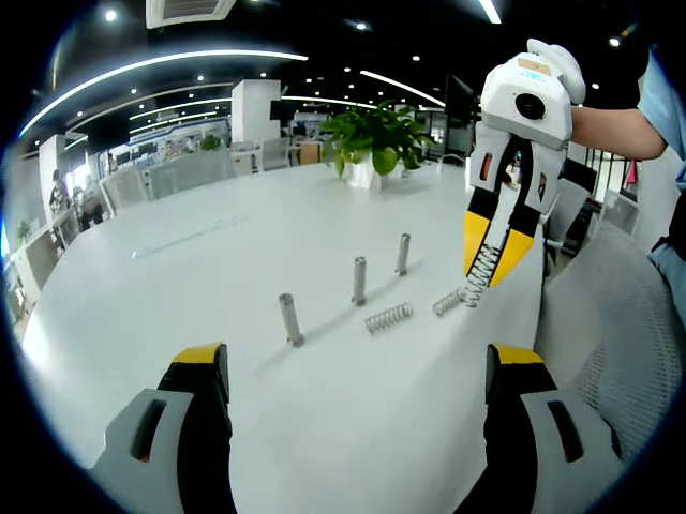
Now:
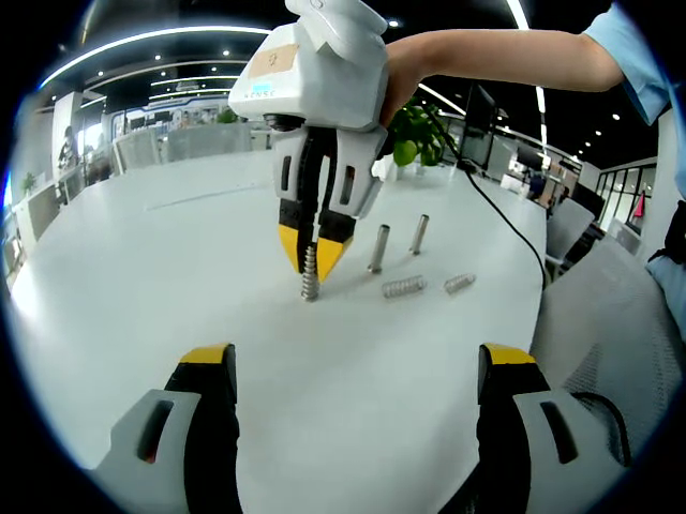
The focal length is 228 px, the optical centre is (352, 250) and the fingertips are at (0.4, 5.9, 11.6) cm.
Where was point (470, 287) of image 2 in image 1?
[461, 304]
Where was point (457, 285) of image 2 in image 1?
[446, 305]
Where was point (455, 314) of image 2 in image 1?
[445, 338]
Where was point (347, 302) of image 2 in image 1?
[333, 341]
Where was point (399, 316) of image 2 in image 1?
[385, 350]
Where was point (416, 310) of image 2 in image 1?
[405, 338]
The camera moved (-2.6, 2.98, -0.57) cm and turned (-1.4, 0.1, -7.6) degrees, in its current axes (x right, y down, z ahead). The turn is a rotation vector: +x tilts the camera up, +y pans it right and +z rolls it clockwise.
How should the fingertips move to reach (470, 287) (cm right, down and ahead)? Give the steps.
In image 1: (461, 304)
Lens distortion: too large to triangulate
Depth ≈ 26.2 cm
Right of the camera ≈ 15.1 cm
Down from the camera ≈ 4.8 cm
Offset = (right, down, depth) - fingertips = (15.1, 4.8, 26.2) - (0.4, 5.9, 11.6) = (14.7, -1.1, 14.6) cm
Between the fingers? no
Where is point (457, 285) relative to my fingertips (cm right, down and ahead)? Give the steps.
In image 1: (446, 305)
Lens distortion: too large to triangulate
Depth ≈ 24.7 cm
Right of the camera ≈ 12.4 cm
Down from the camera ≈ 4.2 cm
Offset = (right, down, depth) - fingertips = (12.4, 4.2, 24.7) - (0.4, 5.9, 11.6) = (12.0, -1.7, 13.1) cm
Between the fingers? no
